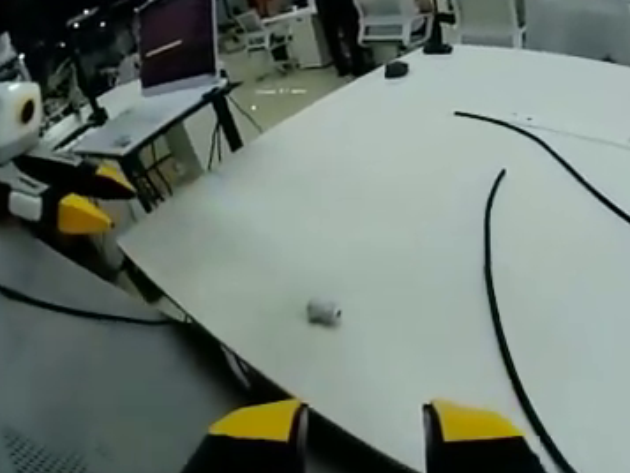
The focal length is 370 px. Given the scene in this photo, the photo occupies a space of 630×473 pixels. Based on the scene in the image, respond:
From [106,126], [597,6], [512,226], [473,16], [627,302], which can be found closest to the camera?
[627,302]

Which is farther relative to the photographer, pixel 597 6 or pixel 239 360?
pixel 597 6

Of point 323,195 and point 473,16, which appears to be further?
point 473,16

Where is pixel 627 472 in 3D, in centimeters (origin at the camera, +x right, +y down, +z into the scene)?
(21.4, 17.2, 15.4)

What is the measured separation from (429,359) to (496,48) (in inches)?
43.35

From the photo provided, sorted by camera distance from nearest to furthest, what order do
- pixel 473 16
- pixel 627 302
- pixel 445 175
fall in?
pixel 627 302 → pixel 445 175 → pixel 473 16

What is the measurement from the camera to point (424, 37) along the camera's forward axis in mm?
2673

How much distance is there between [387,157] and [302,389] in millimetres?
392

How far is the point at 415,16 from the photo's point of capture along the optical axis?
8.382 ft

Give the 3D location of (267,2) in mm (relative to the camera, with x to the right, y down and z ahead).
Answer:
(-902, -3759, 5175)

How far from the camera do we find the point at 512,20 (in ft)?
6.402

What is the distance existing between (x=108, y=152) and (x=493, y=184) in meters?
0.613

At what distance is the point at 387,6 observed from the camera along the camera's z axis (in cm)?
260.5

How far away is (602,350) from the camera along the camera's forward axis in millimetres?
236

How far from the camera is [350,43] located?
353.5 cm

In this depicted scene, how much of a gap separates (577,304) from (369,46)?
367.4 centimetres

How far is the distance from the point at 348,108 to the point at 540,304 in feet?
2.040

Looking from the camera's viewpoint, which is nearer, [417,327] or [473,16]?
[417,327]

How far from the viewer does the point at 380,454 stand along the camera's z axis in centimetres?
24.4

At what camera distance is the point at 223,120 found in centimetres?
85.9

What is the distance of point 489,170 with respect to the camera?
47.6 centimetres

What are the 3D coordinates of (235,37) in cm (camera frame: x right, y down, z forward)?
(-135.8, -312.9, 526.6)

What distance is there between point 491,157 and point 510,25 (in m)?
2.240
